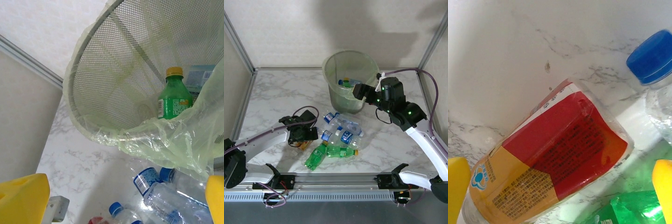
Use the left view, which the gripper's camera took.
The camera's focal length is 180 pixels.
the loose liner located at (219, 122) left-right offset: 6.6 cm right
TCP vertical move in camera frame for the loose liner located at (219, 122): up
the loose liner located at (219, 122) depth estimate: 13.1 cm
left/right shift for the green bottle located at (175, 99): 8.0 cm right
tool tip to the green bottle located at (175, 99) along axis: 22.1 cm
